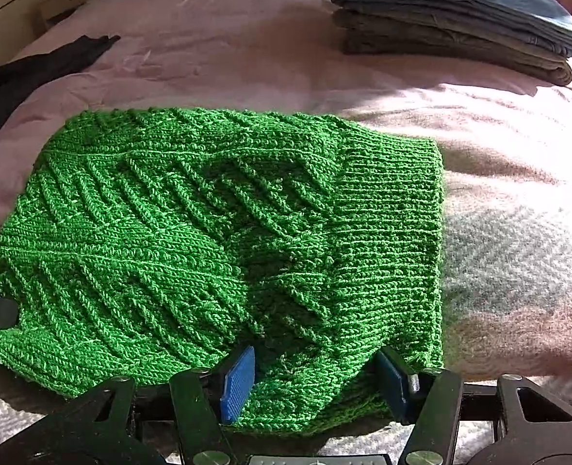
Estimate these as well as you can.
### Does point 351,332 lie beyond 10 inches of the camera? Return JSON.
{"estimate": false}

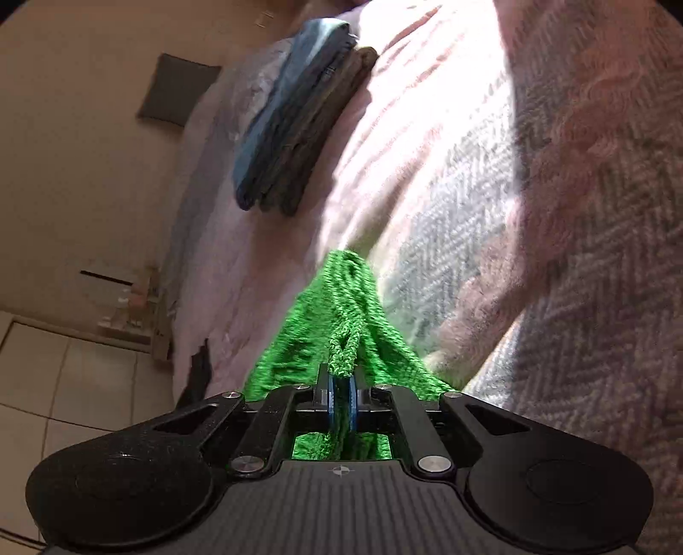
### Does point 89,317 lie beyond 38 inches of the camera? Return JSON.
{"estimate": true}

